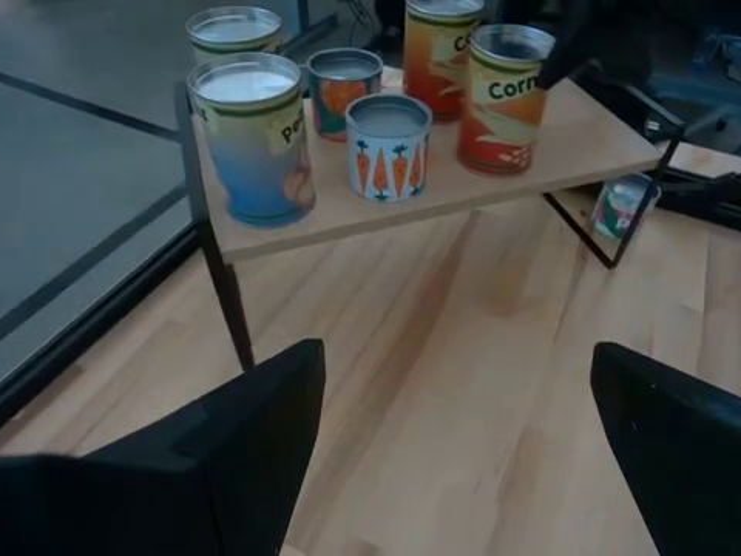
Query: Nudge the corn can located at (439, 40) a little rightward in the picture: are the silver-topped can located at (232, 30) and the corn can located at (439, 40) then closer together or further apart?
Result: further apart
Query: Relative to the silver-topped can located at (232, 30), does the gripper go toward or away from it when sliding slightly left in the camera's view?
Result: toward
